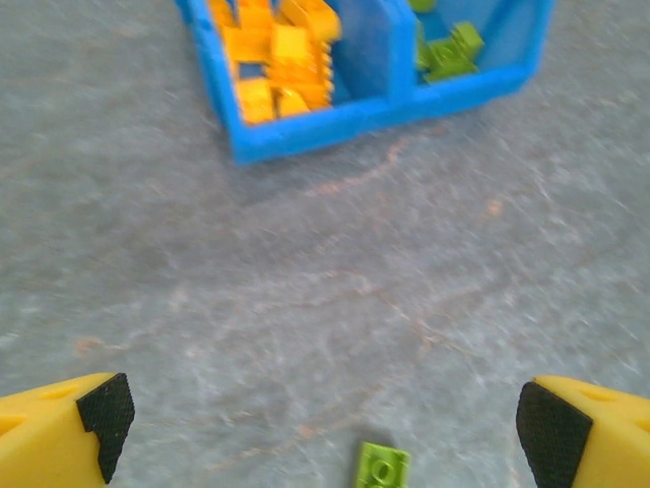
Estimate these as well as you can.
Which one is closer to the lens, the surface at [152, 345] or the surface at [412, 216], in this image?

The surface at [152, 345]

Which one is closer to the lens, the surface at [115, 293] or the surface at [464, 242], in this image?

The surface at [115, 293]

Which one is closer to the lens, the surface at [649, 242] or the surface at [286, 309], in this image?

The surface at [286, 309]

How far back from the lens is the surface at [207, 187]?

36.2 centimetres

